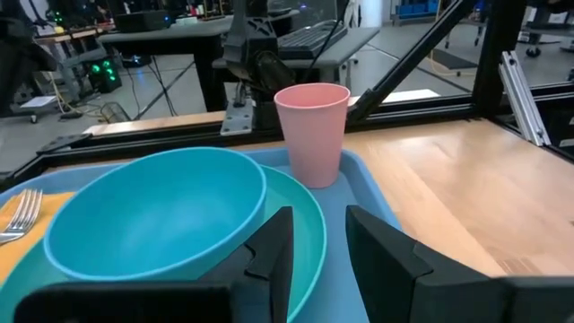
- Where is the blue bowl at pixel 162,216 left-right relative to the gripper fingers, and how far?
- Left by 12.6 centimeters
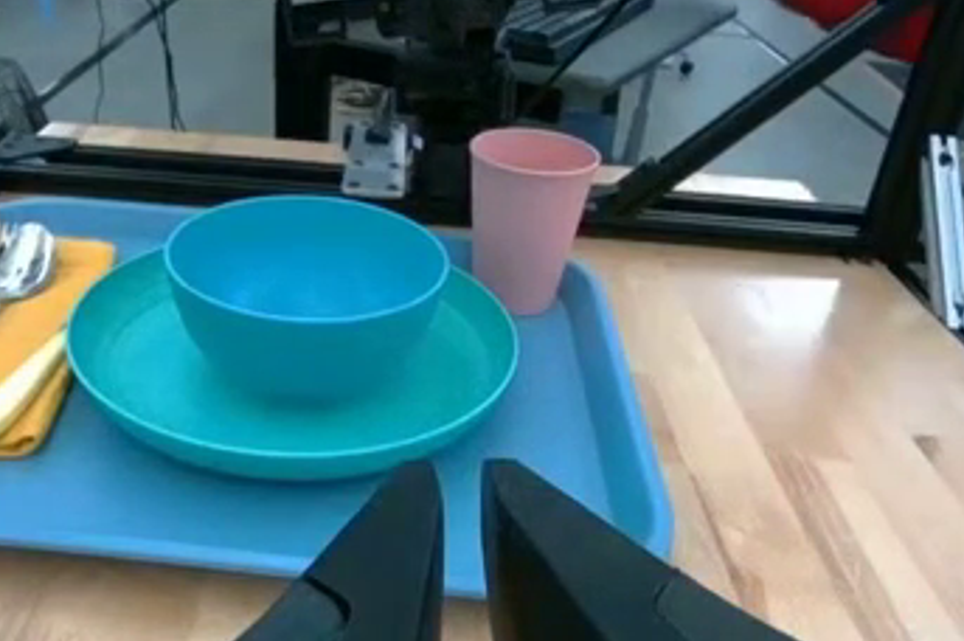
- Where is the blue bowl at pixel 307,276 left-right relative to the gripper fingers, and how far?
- Left by 4.6 centimeters
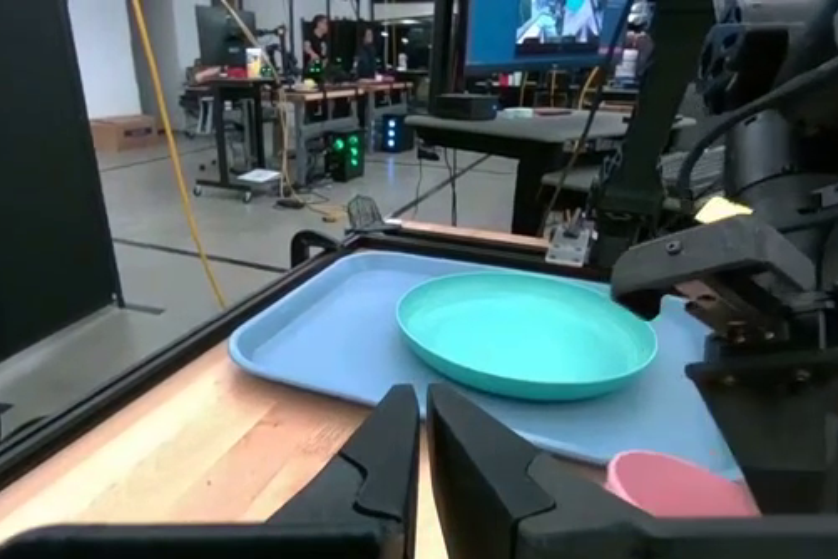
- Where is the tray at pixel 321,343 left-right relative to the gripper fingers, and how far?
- Left by 5.6 centimeters
